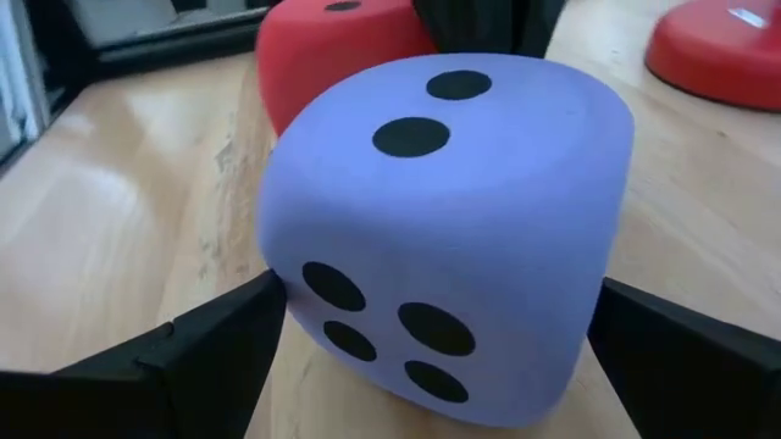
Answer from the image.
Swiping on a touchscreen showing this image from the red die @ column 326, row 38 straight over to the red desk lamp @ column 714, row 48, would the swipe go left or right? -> right
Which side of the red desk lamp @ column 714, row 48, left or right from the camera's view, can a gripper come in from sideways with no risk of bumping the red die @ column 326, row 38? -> right
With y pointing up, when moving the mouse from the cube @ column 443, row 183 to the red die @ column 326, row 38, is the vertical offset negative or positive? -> positive
